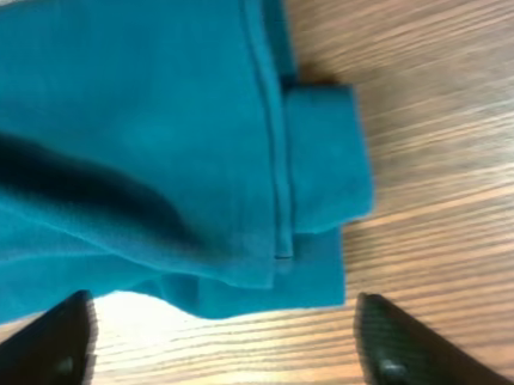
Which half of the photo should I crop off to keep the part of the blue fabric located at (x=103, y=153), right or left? right
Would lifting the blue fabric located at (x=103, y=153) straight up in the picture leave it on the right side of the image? no
